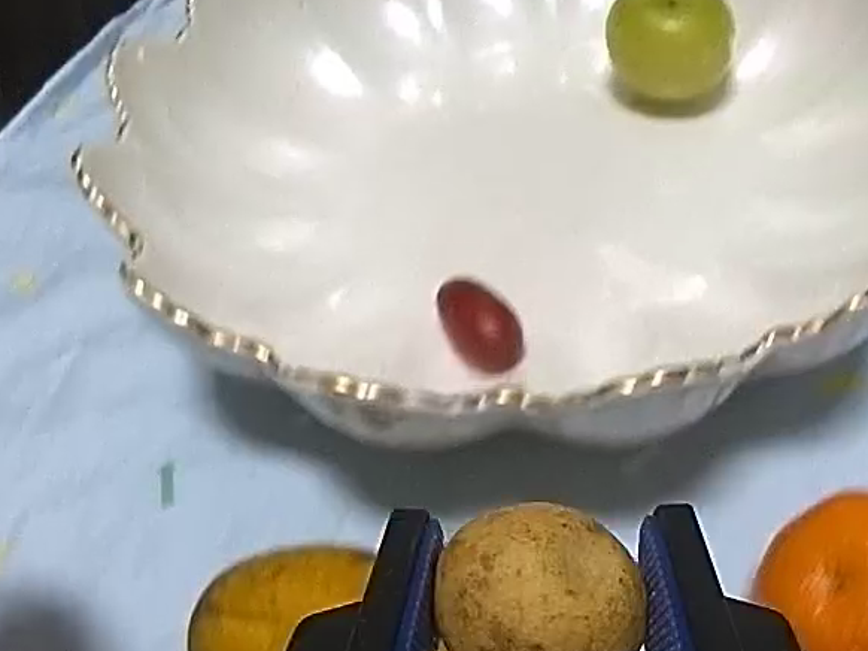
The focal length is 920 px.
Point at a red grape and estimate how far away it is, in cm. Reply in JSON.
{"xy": [479, 324], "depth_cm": 25.3}
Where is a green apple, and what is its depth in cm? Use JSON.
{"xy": [670, 21], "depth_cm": 30.7}
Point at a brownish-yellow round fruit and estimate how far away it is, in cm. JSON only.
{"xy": [537, 602], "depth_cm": 10.2}
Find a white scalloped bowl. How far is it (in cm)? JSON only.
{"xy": [388, 109], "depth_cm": 35.2}
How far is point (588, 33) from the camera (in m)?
0.365
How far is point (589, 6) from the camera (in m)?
0.368
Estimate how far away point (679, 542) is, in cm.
10.8
